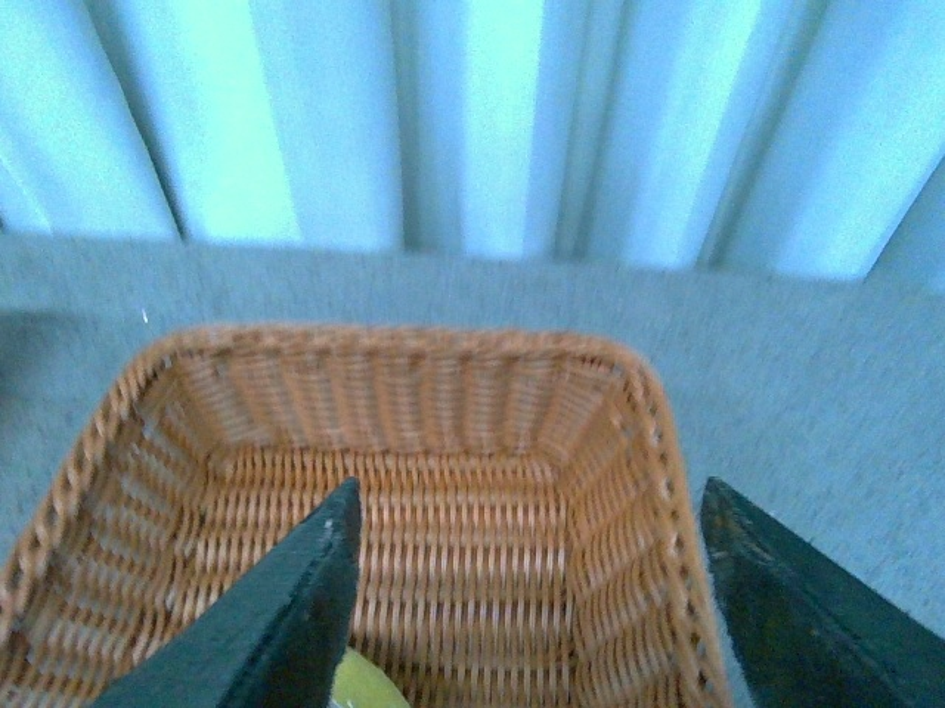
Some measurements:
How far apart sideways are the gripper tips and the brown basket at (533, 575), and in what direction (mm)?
Right by 18 millimeters.
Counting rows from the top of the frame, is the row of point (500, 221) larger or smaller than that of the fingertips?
Smaller.
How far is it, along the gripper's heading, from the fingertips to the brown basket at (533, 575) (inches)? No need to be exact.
4 inches.
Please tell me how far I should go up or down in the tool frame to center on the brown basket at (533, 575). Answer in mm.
Down by 138 millimeters.
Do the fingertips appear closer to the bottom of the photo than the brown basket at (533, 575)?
No.
